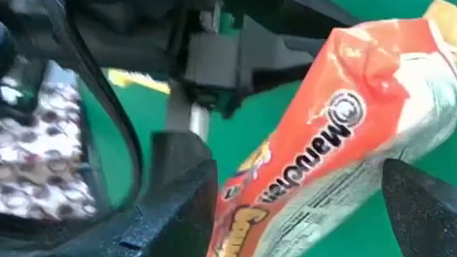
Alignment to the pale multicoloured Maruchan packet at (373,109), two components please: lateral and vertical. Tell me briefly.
Just 1.8 centimeters to the right and 2.3 centimeters up.

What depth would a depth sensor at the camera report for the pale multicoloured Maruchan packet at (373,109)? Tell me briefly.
About 10.2 centimeters from the camera.

